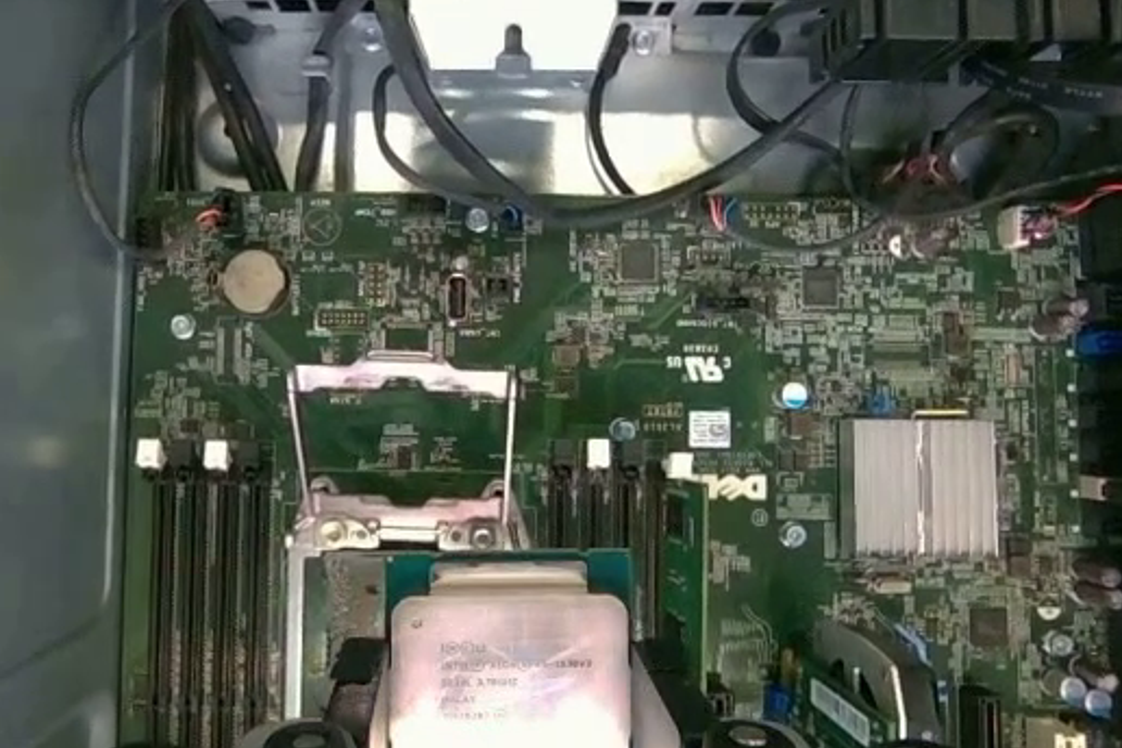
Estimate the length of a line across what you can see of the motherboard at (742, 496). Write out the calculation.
Real size ~ 29.2 cm
Edges: (135, 455), (1081, 519)
Apparent size = sqrt((1081 - 135)**2 + (519 - 455)**2) = 948 px
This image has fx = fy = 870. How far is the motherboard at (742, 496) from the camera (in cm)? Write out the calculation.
Depth = focal length * real size / apparent size = 870 * 29.2 / 948 = 26.8 cm
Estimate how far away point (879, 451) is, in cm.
26.1
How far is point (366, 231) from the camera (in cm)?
27.9
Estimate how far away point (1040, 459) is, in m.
0.270
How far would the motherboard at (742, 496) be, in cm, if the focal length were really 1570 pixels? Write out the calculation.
Depth = focal length * real size / apparent size = 1570 * 29.2 / 948 = 48.4 cm
